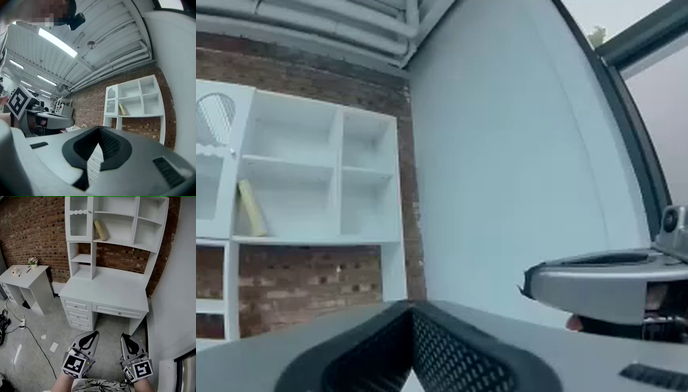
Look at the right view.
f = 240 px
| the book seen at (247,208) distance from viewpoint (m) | 0.721 |
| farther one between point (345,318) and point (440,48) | point (440,48) |
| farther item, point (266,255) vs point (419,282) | point (419,282) |
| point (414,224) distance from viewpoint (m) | 1.529 |
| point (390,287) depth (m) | 1.155 |
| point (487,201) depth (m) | 1.139 |
